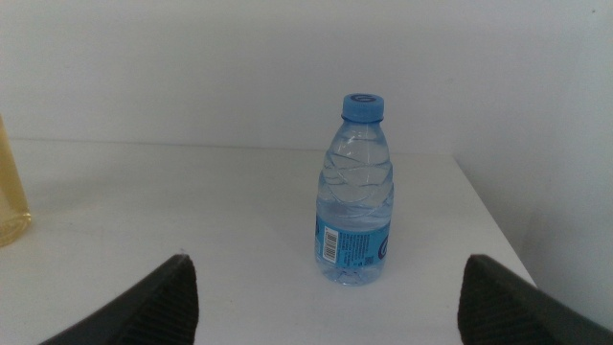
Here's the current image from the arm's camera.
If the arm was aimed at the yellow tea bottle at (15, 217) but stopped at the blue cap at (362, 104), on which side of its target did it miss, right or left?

right

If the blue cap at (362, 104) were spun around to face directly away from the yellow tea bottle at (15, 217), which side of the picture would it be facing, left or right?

right

